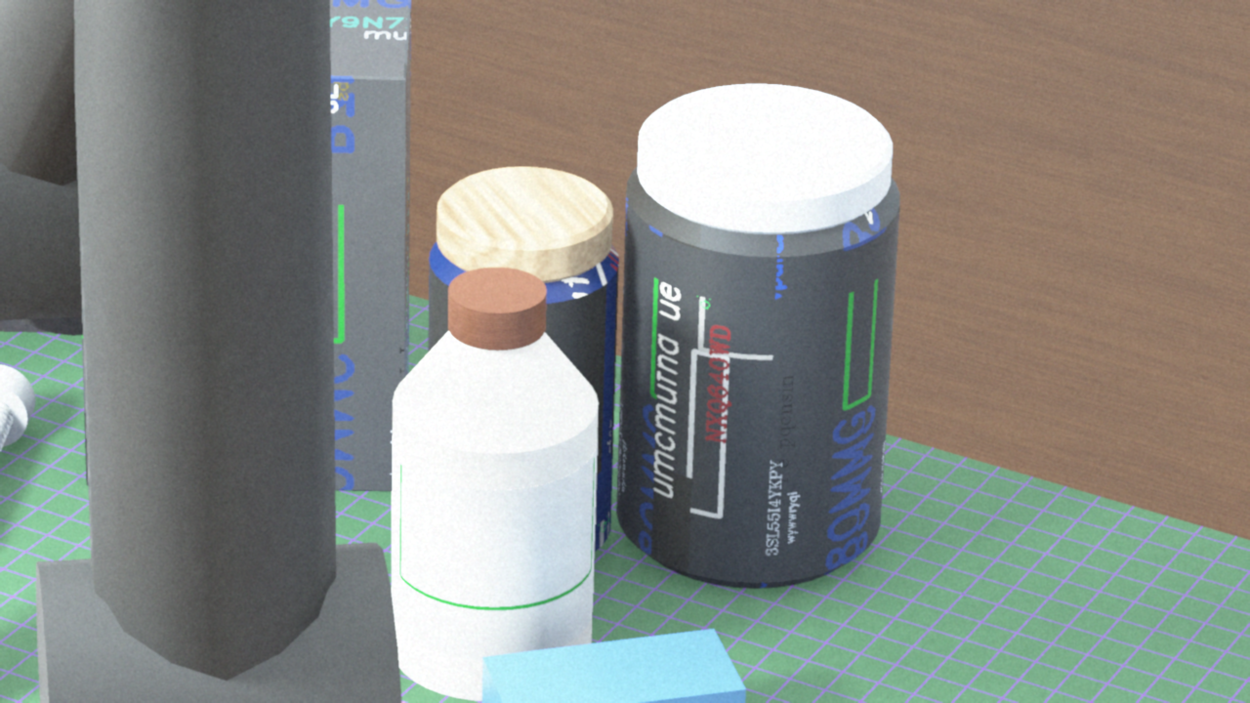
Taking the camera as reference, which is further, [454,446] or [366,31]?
[366,31]

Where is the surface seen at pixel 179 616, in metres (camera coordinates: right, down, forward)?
(-0.103, 0.061, 1.135)

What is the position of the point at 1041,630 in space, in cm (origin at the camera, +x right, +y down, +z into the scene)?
(13.4, 9.0, 158.0)

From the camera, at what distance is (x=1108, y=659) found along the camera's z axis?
1.566 m

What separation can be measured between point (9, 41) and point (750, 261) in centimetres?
46.1

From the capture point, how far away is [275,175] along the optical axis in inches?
43.12

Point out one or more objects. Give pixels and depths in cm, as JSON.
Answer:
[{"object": "jar", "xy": [757, 335], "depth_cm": 154.5}]

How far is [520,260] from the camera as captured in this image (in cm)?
153.9

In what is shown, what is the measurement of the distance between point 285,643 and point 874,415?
0.471m

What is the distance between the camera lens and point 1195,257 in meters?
3.363

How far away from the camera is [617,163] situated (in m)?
3.464

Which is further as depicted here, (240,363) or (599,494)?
(599,494)

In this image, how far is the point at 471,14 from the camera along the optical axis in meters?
3.675

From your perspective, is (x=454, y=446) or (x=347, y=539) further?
(x=347, y=539)

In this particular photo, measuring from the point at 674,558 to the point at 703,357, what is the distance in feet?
0.253

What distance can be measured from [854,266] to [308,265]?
17.96 inches

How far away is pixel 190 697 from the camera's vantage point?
113.9 cm

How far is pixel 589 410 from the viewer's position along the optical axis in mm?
1512
